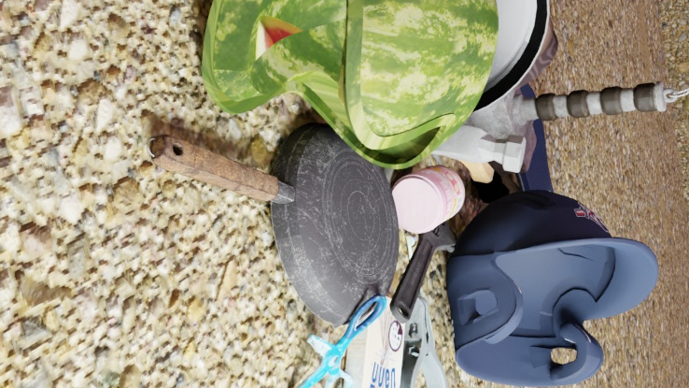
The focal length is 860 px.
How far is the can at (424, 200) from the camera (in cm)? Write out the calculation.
Endpoints: (392, 195), (465, 195)
Actual size ≈ 8.5 cm
Apparent size = 465 − 392 = 73 px
Distance from the camera = focal length × actual size ÷ apparent size = 860 × 8.5 ÷ 73 = 100.1 cm
